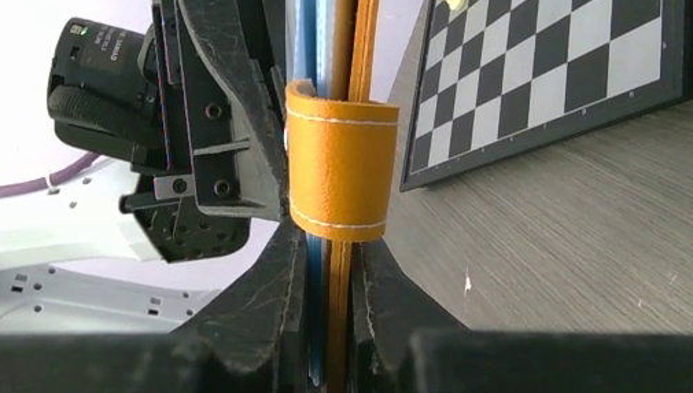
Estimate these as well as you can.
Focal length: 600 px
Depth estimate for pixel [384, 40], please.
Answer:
Maybe 0.749 m.
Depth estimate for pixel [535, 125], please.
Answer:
Maybe 0.387 m.
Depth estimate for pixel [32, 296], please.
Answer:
Maybe 0.464 m.
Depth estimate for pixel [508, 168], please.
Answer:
Maybe 0.443 m.
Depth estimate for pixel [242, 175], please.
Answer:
Maybe 0.218 m.
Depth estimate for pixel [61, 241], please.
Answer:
Maybe 0.381 m.
